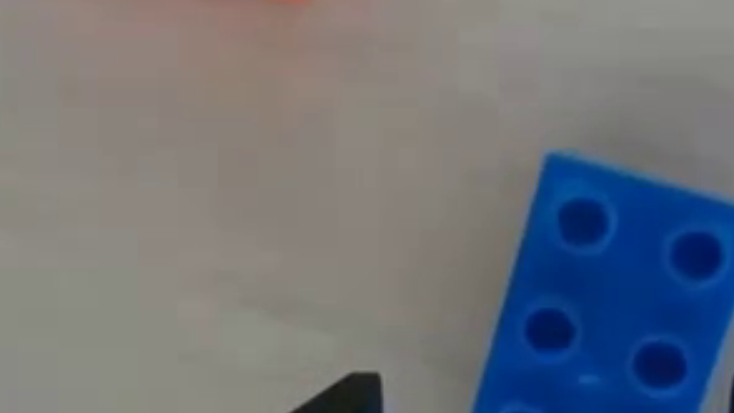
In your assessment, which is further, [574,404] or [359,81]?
[359,81]

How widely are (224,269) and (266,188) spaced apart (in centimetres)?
1.7

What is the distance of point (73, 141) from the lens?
0.537 ft

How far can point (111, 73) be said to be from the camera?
0.160 meters

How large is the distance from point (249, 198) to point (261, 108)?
0.016 metres

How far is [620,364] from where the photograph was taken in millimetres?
111

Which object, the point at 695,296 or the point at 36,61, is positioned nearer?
the point at 695,296

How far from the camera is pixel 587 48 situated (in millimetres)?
130

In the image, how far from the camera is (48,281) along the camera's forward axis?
0.168 meters

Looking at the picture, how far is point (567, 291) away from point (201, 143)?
0.075m

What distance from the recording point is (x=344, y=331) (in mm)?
147

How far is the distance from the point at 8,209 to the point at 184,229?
3.8 cm

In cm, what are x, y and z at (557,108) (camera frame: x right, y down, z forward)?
(3.2, -1.6, 13.2)

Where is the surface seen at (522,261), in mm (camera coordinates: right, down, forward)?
(23, 8, 115)

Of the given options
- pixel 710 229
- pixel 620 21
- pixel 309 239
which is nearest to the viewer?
pixel 710 229

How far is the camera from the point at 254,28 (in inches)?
5.91

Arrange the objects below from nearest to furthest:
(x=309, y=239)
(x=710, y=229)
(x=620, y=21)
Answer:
(x=710, y=229), (x=620, y=21), (x=309, y=239)

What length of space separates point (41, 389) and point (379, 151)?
8.5 cm

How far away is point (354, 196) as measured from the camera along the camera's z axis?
0.145 meters

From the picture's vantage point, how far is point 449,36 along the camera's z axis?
138 mm

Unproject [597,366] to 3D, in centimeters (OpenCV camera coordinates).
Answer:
(3.3, 2.3, 11.2)

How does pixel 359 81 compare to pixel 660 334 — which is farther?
pixel 359 81

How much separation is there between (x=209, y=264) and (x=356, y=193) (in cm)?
3.2
